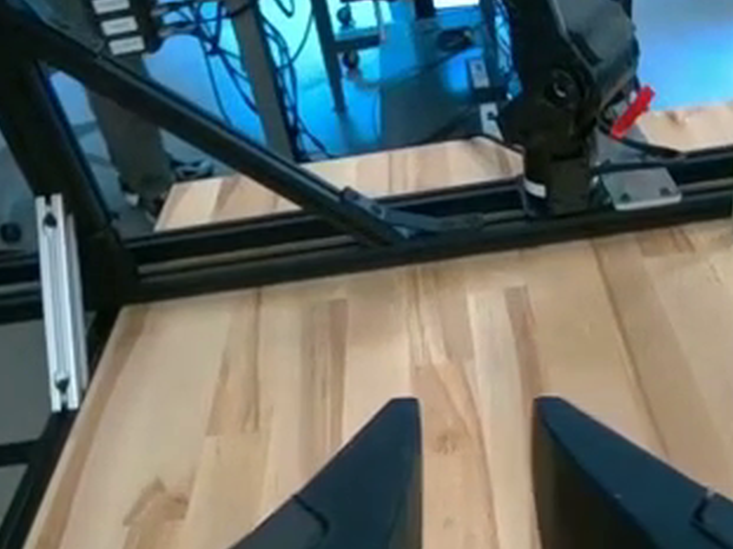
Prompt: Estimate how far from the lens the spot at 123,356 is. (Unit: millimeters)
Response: 575 millimeters or so.

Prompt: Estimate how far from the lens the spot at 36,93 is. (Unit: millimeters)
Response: 515 millimeters or so.

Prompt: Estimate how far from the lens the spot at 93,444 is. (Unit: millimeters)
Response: 508 millimeters or so.

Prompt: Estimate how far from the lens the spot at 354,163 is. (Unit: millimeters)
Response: 743 millimeters or so.

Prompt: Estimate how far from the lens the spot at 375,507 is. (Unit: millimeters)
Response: 72 millimeters or so.

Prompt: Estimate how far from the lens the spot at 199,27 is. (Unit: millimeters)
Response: 1693 millimeters or so.

